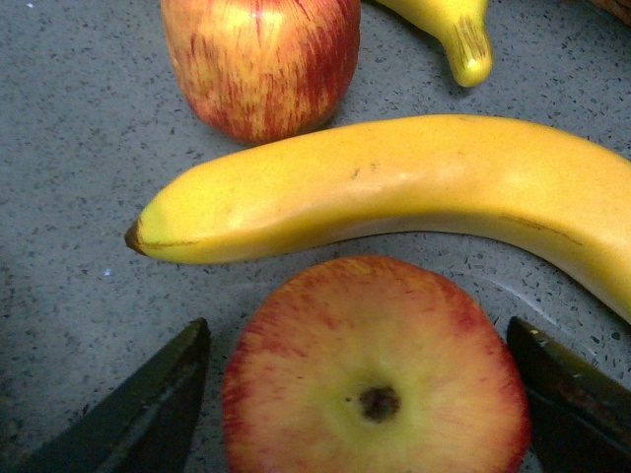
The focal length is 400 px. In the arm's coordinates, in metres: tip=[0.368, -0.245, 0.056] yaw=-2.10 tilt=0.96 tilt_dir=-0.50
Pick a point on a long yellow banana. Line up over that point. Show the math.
Long yellow banana: pixel (394, 188)
Going straight down, the gripper lands at: (349, 325)
Gap right in the image ≈ 0.013 m
Gap up in the image ≈ 0.040 m
Image right, in the arm's axes = (cos(yaw), sin(yaw)) = (cos(-2.10), sin(-2.10)) = (-0.505, -0.863)
Image up, in the arm's axes = (-sin(yaw), cos(yaw)) = (0.863, -0.505)
Move = gap right × image right + gap up × image up = 0.013 × (-0.505, -0.863) + 0.040 × (0.863, -0.505) = (0.028, -0.031) m
New position = tip + move = (0.368, -0.245) + (0.028, -0.031) = (0.396, -0.276) m
Length of the move = √(0.028² + (-0.031)²) = 0.042 m
Already lined up (within 0.02 m)? 0.042 ≥ 0.02, so no
